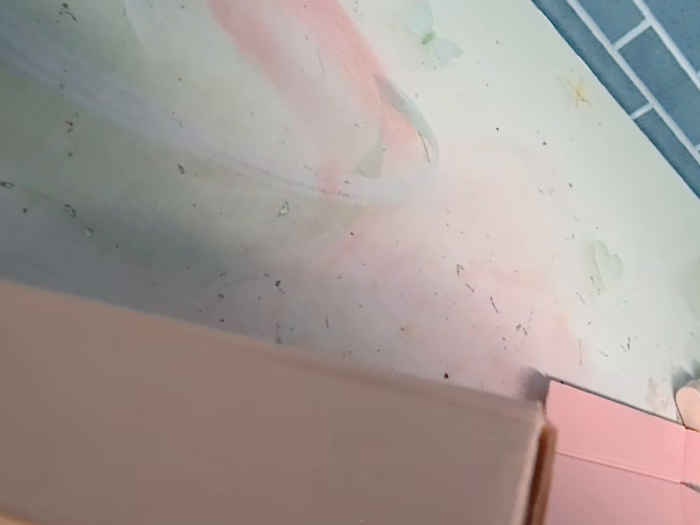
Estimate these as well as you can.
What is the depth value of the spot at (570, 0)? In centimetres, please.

roughly 50 cm

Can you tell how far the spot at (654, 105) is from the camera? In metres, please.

roughly 0.52 m

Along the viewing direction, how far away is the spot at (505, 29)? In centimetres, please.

roughly 45 cm

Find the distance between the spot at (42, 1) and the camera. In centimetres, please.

roughly 28 cm

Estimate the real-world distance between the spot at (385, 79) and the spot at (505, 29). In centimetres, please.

roughly 14 cm

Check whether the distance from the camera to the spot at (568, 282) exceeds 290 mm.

yes

